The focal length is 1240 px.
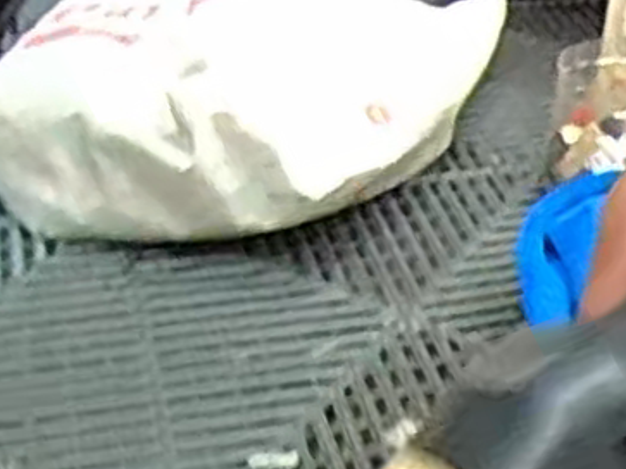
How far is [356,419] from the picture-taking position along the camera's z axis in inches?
23.99

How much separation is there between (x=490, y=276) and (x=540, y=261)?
0.09 meters

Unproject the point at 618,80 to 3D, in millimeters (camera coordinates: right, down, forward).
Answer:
(190, -96, 762)

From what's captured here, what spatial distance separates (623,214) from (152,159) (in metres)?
0.40

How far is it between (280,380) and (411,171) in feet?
0.68

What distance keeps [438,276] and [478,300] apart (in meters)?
0.03

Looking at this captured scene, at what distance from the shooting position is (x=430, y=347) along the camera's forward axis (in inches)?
26.10

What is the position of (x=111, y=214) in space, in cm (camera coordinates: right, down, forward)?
(-11.5, -1.1, 71.2)

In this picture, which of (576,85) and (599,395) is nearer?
(599,395)

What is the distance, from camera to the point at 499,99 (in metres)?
0.90

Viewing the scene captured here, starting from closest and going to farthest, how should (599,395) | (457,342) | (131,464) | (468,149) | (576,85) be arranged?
1. (599,395)
2. (131,464)
3. (457,342)
4. (576,85)
5. (468,149)

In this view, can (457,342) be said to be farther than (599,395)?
Yes

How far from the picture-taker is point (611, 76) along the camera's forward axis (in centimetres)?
76.0

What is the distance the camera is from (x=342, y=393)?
627 millimetres

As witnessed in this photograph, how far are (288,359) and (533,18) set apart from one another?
0.50 metres

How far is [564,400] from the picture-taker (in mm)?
281

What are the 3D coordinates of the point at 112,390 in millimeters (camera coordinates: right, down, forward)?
(-99, 77, 622)

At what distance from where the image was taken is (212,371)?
63.5 centimetres

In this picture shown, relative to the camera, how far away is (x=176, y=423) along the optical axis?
0.60 meters

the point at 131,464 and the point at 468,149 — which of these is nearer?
the point at 131,464

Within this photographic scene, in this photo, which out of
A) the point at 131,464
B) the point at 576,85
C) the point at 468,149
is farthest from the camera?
the point at 468,149

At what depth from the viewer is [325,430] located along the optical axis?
23.73 inches

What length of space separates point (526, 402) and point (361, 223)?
481mm
